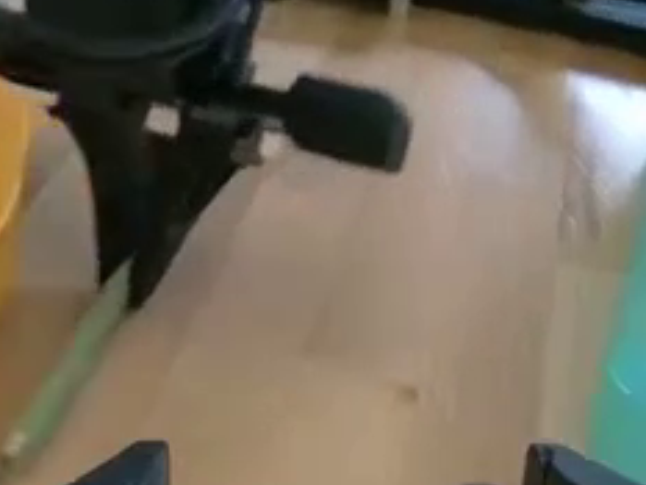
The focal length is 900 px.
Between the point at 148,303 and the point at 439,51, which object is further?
the point at 439,51

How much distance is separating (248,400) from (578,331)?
0.487 ft

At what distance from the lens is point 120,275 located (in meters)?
0.361

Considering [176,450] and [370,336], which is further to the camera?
[370,336]

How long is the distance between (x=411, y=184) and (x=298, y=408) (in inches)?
6.06

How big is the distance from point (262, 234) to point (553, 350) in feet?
0.449

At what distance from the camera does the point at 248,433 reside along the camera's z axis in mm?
328

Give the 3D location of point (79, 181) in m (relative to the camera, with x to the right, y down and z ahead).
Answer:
(-0.115, -0.028, 0.421)

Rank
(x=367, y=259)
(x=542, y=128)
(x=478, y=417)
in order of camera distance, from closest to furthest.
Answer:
(x=478, y=417), (x=367, y=259), (x=542, y=128)

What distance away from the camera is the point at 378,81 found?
517 millimetres

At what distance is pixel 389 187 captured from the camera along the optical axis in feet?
1.467

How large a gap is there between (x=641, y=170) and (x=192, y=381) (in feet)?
0.904

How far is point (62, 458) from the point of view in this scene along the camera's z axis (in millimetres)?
309

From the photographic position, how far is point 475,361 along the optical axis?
0.370 metres

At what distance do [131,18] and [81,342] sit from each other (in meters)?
0.125

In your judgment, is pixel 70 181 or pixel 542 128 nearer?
pixel 70 181

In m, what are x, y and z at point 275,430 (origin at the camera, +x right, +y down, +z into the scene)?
(-0.018, 0.071, 0.331)

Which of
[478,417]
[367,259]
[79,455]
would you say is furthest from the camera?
[367,259]

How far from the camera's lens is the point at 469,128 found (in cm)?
49.3

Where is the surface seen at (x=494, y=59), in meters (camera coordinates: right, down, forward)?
(0.100, -0.107, 0.551)

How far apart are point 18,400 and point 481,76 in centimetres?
33.1

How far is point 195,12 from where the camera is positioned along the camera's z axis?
0.293 meters

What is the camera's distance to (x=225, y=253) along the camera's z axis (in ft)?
1.306
